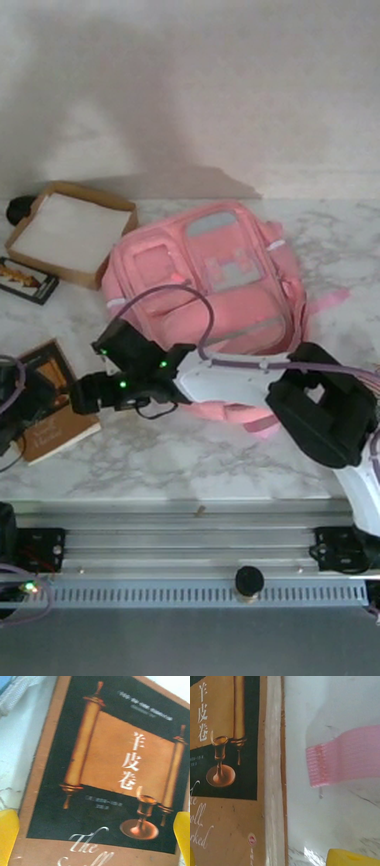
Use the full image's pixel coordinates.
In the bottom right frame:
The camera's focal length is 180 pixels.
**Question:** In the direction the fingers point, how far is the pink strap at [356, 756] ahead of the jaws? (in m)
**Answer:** About 0.031 metres, forward only.

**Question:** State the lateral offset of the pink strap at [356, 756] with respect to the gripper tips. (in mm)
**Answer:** Should be 54 millimetres right.

